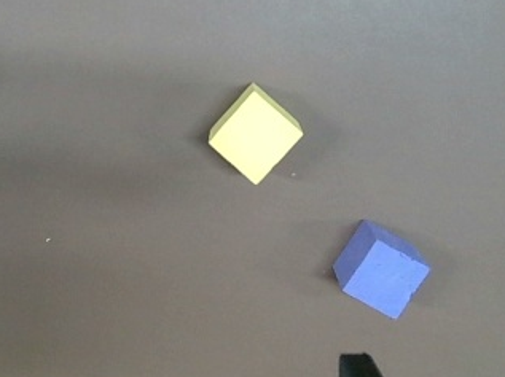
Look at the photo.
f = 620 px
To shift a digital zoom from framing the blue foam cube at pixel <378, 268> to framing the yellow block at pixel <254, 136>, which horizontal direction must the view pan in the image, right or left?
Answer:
left
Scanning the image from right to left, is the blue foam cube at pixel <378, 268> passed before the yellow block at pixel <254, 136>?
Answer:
yes
